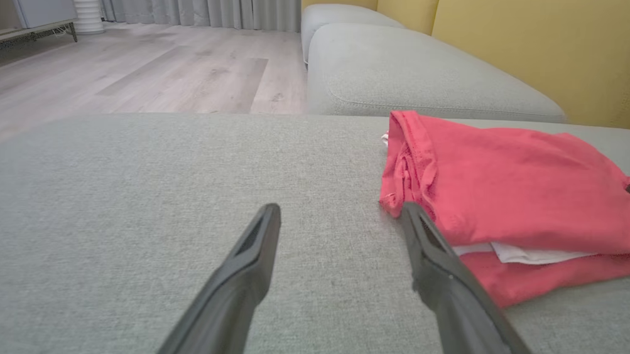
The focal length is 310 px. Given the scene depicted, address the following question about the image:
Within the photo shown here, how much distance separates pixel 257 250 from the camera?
8.1 centimetres

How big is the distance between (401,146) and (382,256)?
0.094 meters

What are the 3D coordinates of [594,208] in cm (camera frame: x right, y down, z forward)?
(18.4, 2.1, 18.3)

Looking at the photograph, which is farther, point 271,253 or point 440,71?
point 440,71

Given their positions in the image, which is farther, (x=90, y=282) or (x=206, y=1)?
(x=206, y=1)

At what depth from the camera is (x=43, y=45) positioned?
2.249m

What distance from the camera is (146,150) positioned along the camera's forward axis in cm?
29.9

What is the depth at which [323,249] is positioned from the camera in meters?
0.192

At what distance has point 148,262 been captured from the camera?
0.601 feet

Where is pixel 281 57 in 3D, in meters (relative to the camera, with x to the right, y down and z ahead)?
(-0.247, -0.886, 2.322)

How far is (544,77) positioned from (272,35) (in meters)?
2.781

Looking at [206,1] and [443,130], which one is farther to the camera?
[206,1]

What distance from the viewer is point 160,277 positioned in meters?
0.175

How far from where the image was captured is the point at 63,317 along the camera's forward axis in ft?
0.508

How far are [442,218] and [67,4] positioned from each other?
10.031 ft

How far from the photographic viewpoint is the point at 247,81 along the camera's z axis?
69.50 inches

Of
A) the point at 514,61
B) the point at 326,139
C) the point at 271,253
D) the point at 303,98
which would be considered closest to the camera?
the point at 271,253

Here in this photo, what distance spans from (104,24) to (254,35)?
1486 mm

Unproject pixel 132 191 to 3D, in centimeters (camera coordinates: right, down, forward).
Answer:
(-13.8, 1.1, 24.2)

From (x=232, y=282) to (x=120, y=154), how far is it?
27.6 cm

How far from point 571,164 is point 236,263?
0.254m

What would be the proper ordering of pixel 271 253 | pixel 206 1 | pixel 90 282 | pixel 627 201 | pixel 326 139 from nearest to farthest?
pixel 271 253, pixel 90 282, pixel 627 201, pixel 326 139, pixel 206 1

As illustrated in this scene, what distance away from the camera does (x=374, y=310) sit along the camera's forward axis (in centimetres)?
15.9
